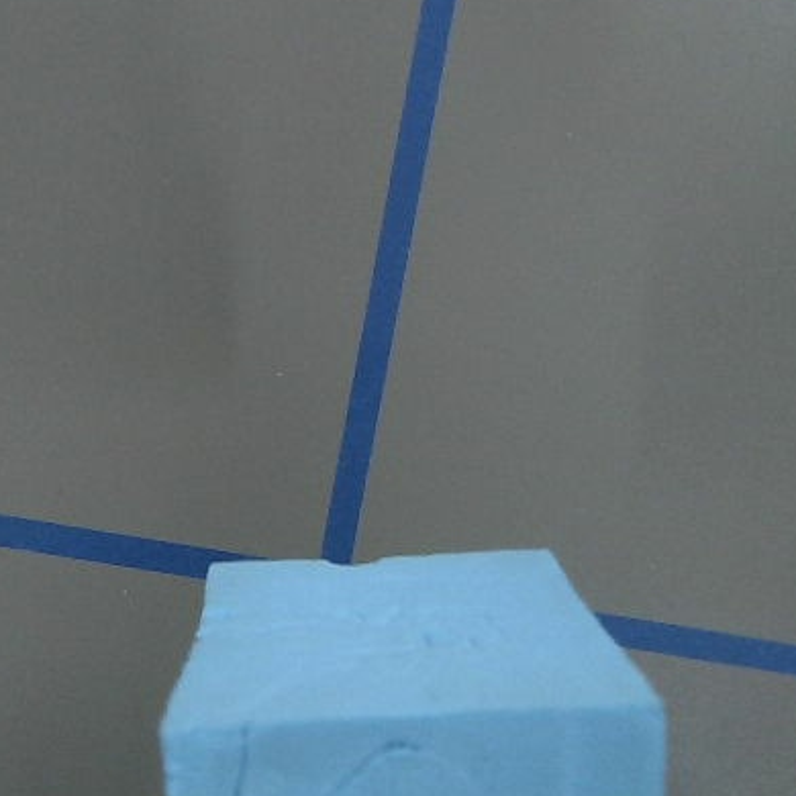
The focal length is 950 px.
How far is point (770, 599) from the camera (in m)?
0.310
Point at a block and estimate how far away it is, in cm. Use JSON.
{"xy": [403, 686], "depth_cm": 12.4}
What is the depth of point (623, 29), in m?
0.299
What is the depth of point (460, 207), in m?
0.299
